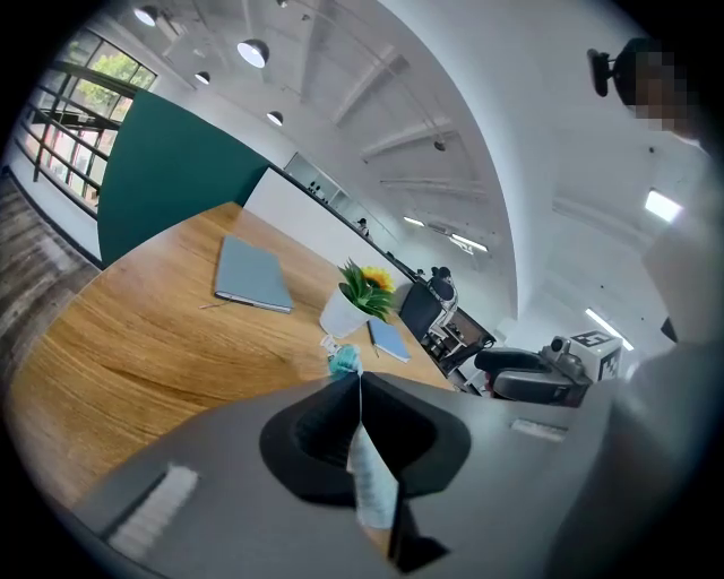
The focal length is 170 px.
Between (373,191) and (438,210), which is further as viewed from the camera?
(373,191)

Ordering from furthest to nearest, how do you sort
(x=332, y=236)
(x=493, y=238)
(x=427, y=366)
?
(x=493, y=238), (x=332, y=236), (x=427, y=366)

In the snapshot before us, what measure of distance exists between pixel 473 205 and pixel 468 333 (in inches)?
130.76

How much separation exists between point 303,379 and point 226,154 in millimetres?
819

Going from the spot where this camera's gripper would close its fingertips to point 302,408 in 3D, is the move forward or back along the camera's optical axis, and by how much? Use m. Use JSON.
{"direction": "back", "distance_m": 0.048}

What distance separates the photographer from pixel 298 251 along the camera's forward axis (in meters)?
0.654

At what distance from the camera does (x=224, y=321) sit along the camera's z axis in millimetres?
202

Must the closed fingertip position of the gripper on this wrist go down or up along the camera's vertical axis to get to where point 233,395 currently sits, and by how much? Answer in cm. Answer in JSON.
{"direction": "down", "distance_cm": 6.4}

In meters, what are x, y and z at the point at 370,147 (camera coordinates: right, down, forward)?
(0.255, -4.134, 4.234)

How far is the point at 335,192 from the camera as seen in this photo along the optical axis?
5.327 m

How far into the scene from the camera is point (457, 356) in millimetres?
1682

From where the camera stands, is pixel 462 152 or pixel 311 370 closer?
pixel 311 370

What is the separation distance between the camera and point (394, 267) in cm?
105.8

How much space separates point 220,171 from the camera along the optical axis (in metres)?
0.477

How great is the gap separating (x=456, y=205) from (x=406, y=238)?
2340mm

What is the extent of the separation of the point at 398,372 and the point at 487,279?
533.7cm

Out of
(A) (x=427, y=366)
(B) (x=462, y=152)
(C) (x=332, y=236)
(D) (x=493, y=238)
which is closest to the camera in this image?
(A) (x=427, y=366)

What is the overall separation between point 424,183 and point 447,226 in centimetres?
156.3

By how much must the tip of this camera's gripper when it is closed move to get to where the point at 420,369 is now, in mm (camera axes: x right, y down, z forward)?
(198, 238, 443)

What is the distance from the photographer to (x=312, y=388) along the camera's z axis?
82 millimetres

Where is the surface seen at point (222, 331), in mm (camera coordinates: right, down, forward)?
(-187, 61, 188)

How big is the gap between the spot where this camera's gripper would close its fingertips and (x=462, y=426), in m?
0.072

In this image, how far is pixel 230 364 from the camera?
6.48 inches

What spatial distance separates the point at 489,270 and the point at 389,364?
214.46 inches

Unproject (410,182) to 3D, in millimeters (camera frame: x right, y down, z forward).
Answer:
(1425, -3093, 4503)

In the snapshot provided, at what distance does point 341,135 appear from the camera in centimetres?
416.1

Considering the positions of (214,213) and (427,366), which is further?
(427,366)
